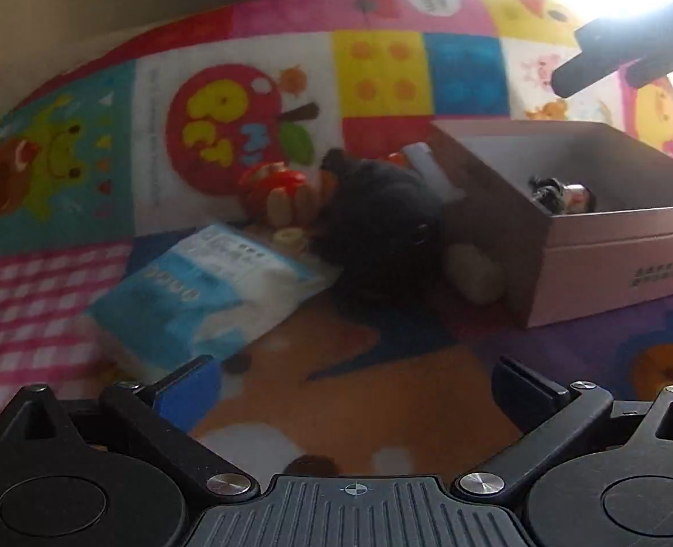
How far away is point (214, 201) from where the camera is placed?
0.365 meters

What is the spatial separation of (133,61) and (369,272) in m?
0.335

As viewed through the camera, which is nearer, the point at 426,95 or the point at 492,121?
the point at 492,121

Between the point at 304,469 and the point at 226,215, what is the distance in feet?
0.831

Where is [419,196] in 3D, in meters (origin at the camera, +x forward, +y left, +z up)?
(0.233, -0.046, 0.043)

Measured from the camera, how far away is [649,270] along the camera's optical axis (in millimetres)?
214

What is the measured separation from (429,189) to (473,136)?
5.99 inches

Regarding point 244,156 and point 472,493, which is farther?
point 244,156

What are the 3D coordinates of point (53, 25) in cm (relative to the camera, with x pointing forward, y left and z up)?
(86.6, 81.2, 68.3)

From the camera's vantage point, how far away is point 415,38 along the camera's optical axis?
403mm

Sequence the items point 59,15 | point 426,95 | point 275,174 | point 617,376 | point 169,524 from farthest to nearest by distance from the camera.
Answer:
point 59,15
point 426,95
point 275,174
point 617,376
point 169,524

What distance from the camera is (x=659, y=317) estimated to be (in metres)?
0.217

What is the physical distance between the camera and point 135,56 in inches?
14.53

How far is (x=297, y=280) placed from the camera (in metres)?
0.233

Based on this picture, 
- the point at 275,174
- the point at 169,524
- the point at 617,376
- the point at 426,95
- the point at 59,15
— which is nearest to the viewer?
the point at 169,524

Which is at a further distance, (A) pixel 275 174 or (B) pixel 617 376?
(A) pixel 275 174

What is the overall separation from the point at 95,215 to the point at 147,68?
0.509 ft

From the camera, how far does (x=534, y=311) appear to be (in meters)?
0.213

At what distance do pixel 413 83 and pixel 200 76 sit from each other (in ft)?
0.702

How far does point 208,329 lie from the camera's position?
0.199 metres

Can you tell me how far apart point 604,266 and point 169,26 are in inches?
18.73

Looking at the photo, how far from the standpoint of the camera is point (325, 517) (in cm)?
5.6

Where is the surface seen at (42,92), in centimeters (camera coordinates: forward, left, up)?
(36.9, 33.5, 19.8)
